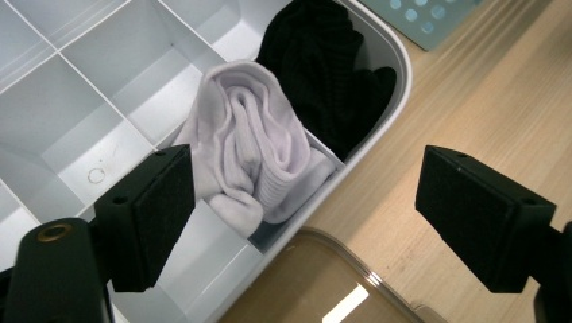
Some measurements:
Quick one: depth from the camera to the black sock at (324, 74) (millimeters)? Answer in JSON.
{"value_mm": 145}
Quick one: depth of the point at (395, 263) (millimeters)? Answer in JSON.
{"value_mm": 194}
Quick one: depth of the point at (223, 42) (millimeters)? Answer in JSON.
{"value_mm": 226}
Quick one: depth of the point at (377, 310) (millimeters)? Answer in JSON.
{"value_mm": 186}
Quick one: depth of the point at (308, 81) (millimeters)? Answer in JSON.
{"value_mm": 150}
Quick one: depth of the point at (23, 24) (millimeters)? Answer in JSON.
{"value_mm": 202}
